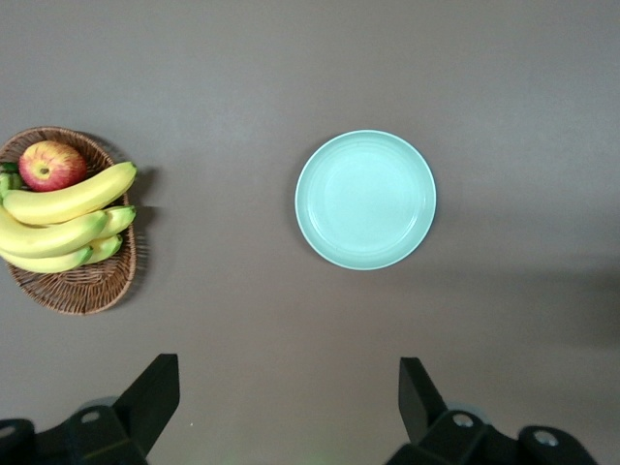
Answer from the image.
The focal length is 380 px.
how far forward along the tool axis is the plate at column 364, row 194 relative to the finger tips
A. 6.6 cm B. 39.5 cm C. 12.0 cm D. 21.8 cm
B
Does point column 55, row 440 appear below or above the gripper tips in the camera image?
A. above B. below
B
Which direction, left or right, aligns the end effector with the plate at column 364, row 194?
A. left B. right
B
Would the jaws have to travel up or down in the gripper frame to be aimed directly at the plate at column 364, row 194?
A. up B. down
A
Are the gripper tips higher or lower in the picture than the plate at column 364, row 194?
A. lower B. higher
A
